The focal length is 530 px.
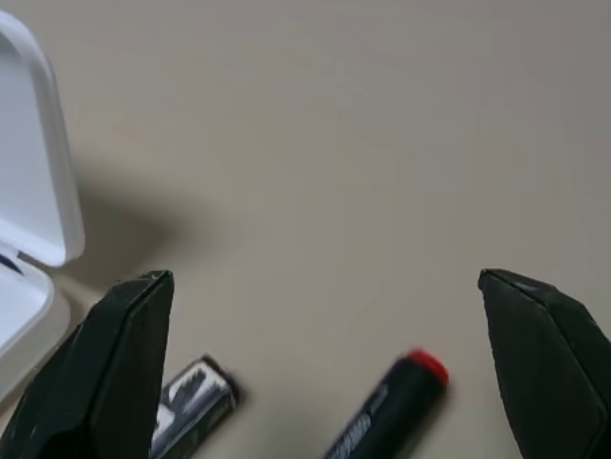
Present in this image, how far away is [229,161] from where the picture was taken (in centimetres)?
25.8

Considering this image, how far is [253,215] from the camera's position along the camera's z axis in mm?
232

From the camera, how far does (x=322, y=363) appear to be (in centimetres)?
18.1

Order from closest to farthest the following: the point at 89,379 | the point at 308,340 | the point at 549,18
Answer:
the point at 89,379, the point at 308,340, the point at 549,18

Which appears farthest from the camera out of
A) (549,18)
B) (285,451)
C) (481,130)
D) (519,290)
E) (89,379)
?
(549,18)

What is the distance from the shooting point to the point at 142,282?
0.348 feet

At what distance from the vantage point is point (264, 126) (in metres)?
0.277

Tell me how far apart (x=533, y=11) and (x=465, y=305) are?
0.801 feet

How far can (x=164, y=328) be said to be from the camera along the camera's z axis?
0.357ft

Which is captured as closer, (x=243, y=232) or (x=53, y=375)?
(x=53, y=375)

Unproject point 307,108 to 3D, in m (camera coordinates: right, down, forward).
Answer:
(0.001, -0.063, 0.286)

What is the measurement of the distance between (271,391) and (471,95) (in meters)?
0.196

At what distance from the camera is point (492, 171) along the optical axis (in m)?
0.247

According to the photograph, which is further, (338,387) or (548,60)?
(548,60)

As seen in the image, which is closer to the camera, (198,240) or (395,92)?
(198,240)

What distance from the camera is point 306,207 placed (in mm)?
235

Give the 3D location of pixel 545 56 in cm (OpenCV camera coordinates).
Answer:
(13.7, -9.9, 31.4)

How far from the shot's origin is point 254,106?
0.950ft

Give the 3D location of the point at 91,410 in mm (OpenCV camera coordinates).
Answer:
(-31, 26, 74)

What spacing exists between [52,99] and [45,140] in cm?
1.4

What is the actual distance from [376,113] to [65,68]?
0.192 m

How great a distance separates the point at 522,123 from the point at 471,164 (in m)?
0.043

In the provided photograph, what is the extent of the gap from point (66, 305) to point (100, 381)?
0.437ft
